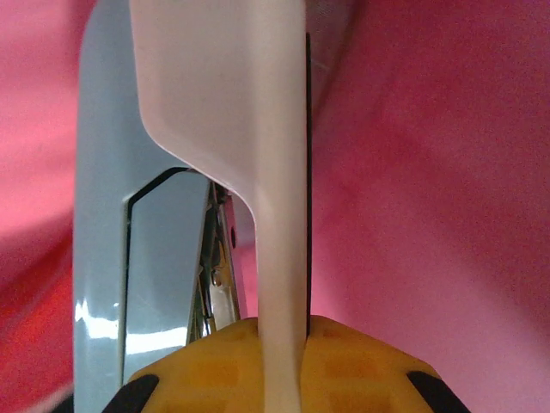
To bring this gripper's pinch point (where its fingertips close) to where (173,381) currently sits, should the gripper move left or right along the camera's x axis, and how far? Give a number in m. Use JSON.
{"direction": "left", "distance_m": 0.020}

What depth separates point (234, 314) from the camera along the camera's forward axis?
9.6cm

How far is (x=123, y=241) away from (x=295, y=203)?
0.043 metres

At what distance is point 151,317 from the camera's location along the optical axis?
85 millimetres

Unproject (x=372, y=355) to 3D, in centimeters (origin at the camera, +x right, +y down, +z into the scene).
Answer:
(2.0, 3.1, 6.9)

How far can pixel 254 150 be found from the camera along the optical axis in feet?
0.214

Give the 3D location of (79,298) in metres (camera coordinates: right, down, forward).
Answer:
(-0.051, 0.024, 0.085)

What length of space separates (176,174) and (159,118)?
0.050ft

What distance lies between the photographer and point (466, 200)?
0.481 feet

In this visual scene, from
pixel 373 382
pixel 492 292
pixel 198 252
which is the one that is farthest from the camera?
pixel 492 292

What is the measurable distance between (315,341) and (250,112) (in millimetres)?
51

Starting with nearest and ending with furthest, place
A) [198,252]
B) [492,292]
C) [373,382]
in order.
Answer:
[373,382], [198,252], [492,292]

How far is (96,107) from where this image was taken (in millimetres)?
73

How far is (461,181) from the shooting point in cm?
14.8

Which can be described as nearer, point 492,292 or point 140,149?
point 140,149

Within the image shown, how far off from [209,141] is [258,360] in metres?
0.045

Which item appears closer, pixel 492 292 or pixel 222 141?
pixel 222 141

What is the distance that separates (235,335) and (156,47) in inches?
2.51

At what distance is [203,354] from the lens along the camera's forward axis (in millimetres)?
71

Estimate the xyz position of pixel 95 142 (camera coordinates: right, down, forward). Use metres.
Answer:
(-0.041, -0.014, 0.075)

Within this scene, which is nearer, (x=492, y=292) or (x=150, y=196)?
(x=150, y=196)

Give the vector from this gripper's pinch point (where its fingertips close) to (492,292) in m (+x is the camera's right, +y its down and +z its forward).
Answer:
(0.090, 0.001, 0.047)

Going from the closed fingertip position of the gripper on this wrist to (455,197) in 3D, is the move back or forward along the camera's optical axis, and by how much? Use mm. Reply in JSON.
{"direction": "forward", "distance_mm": 56}

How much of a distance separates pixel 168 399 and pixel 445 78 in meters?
0.158

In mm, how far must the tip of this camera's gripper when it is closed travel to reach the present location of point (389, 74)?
137

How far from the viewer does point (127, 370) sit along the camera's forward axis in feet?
0.296

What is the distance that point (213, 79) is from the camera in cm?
6.4
